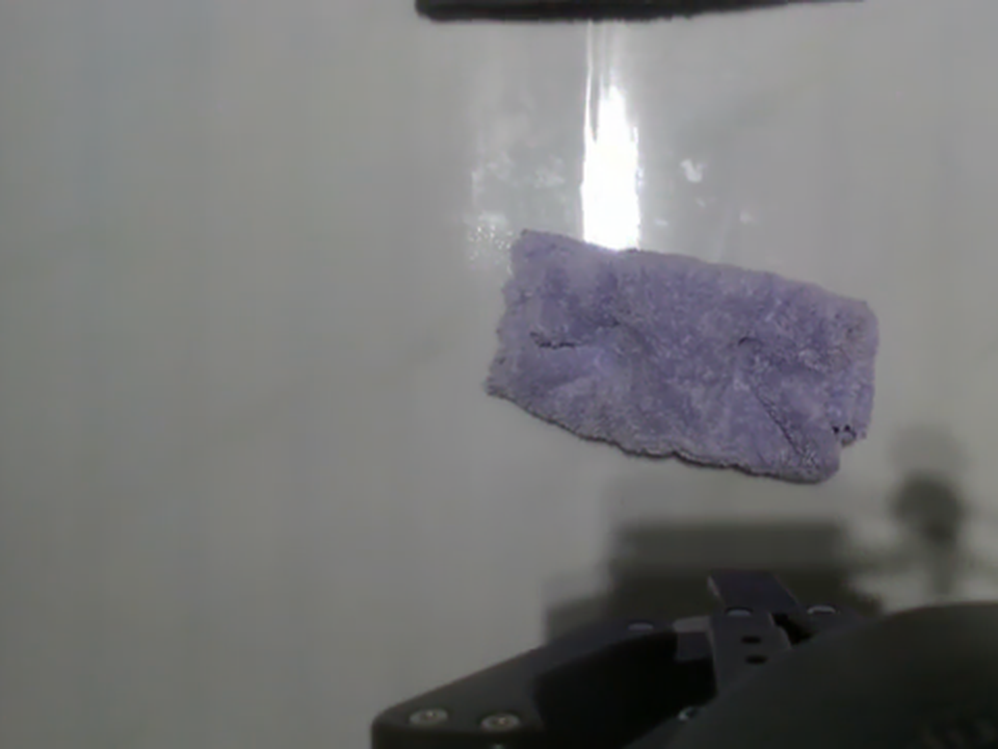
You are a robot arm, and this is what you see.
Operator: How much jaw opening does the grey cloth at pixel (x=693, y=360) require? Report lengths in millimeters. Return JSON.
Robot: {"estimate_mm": 79}
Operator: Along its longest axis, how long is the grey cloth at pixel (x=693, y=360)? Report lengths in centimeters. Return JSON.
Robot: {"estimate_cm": 15.1}
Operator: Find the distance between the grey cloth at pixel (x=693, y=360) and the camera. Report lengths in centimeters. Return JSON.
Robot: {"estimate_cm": 35.7}
